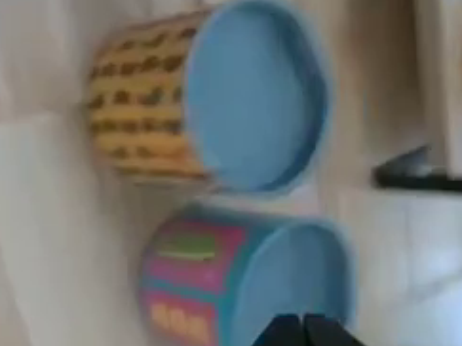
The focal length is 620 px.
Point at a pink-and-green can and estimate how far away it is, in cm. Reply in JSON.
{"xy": [238, 284], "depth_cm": 21.1}
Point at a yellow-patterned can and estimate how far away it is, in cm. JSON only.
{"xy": [204, 97], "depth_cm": 19.0}
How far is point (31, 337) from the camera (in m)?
0.222
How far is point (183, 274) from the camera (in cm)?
22.8
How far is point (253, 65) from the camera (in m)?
0.201
